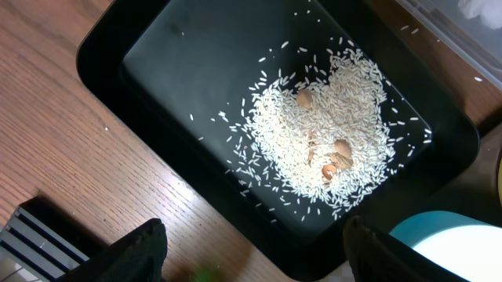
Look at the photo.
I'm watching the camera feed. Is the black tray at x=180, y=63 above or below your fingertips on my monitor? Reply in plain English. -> In the image, the black tray at x=180, y=63 is above the fingertips.
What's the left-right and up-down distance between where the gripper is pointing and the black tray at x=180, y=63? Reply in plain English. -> Move 0.06 m to the left and 0.04 m up to align with the black tray at x=180, y=63.
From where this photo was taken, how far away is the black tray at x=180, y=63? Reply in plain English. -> About 0.23 m.
